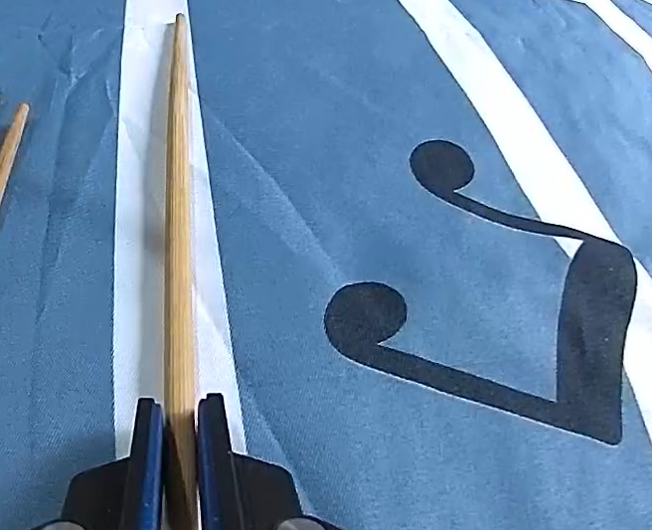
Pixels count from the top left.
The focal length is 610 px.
Quick one: depth of the point at 108,178?
A) 0.173 m
B) 0.114 m
Answer: A
Quick one: depth of the point at 517,30?
A) 0.467 m
B) 0.277 m
Answer: B
Quick one: depth of the point at 48,248?
A) 0.036 m
B) 0.074 m
C) 0.153 m
Answer: C
Quick one: depth of the point at 43,35?
A) 0.048 m
B) 0.105 m
C) 0.226 m
Answer: C
